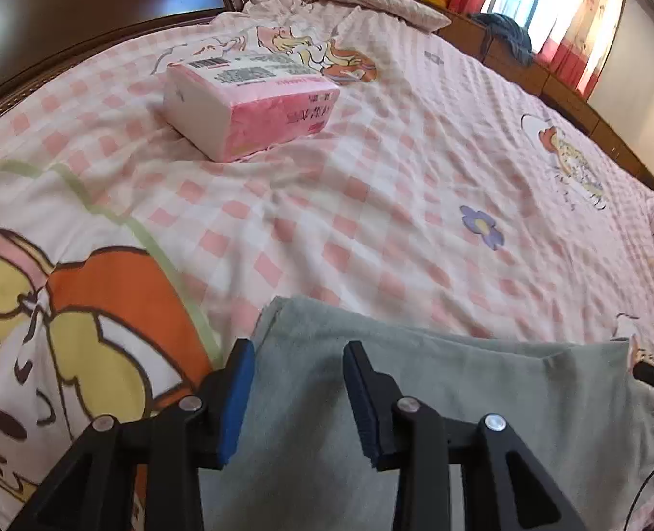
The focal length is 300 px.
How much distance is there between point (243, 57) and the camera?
0.218 m

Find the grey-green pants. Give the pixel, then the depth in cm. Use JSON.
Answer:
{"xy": [452, 401], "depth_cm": 13.4}

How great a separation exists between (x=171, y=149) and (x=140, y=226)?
0.322 feet

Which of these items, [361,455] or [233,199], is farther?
[233,199]

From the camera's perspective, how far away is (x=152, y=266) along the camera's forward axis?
0.451ft

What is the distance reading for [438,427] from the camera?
67 millimetres

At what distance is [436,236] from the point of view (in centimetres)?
22.7

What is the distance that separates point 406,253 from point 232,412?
0.512 ft

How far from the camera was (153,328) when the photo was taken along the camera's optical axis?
4.85 inches

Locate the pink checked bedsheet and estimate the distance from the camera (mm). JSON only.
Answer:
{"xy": [380, 183], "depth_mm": 225}

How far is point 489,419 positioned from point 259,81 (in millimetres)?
248

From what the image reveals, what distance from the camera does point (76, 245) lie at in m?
0.128

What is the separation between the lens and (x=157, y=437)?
0.182 feet

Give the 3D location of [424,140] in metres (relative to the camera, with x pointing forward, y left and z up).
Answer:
(0.328, -0.122, 0.153)

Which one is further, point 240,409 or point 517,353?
point 517,353

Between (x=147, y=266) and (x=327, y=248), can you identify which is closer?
(x=147, y=266)

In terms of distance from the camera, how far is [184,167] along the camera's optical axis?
194 millimetres

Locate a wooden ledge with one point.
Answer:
(549, 73)

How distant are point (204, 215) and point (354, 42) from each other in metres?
0.561

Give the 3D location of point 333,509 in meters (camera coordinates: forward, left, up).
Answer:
(0.095, -0.006, -0.104)
